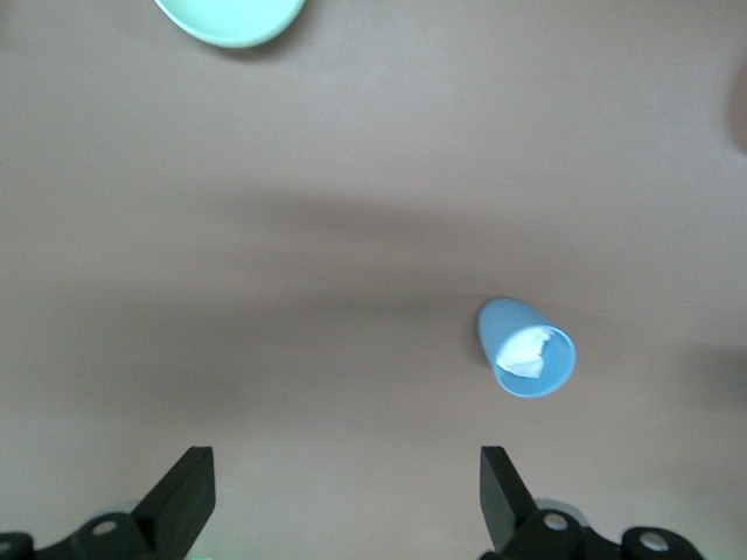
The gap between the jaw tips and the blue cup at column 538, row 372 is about 361 mm.
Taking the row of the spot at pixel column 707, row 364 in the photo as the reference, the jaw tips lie below it.
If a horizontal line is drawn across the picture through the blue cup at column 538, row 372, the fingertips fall below it.
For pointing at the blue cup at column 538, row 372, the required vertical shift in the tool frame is down.
